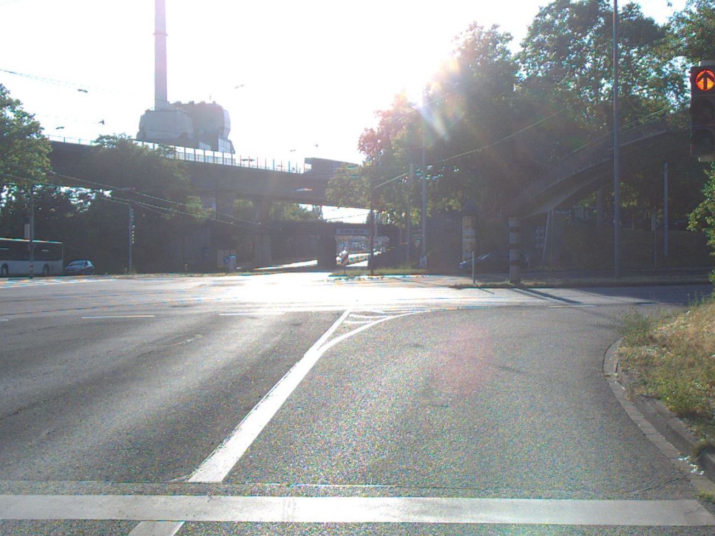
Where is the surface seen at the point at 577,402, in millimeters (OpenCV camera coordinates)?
(2248, 1311, 8925)

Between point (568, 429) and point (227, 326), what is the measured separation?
11252mm

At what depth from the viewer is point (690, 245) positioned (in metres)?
75.1

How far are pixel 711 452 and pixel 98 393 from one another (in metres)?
6.39

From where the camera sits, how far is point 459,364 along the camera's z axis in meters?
11.8

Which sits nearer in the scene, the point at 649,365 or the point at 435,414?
the point at 435,414

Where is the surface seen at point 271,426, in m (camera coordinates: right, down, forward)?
(-0.74, 1.30, 7.77)

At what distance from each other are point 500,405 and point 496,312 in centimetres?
1238

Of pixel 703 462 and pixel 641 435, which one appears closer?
pixel 703 462

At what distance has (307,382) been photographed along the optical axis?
10221 millimetres

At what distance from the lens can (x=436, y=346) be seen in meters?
13.9

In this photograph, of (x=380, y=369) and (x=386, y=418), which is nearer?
(x=386, y=418)

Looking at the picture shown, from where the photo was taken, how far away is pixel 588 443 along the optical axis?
7.07 m

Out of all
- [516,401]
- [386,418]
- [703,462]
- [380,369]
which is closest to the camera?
[703,462]

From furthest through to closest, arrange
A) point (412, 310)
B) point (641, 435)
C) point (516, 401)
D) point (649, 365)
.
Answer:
point (412, 310)
point (649, 365)
point (516, 401)
point (641, 435)

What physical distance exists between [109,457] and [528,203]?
71.3 meters

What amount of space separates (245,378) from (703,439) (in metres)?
5.64

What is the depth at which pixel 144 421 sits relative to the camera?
8078 millimetres

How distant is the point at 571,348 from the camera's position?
13.7 meters

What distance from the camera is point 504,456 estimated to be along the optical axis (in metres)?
6.59

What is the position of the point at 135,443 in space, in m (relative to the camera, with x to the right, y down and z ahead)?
(-1.76, 1.33, 7.25)

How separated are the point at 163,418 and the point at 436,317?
11928 mm

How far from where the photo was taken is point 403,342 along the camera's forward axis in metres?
14.5
